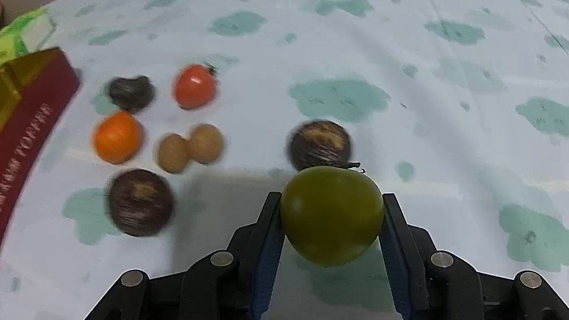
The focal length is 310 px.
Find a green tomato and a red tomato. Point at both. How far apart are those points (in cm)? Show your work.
Green tomato: at (332, 210), depth ≈ 9.7 cm
Red tomato: at (194, 87), depth ≈ 20.4 cm
Offset in the image plane ≈ 11.2 cm
Depth offset = 20.4 - 9.7 = 10.7 cm
Distance = sqrt(offset in the image plane^2 + depth offset^2) = sqrt(11.2^2 + 10.7^2) = 15.5 cm
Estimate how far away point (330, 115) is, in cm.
20.9
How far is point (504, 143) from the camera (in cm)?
18.9
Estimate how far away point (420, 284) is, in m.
0.070
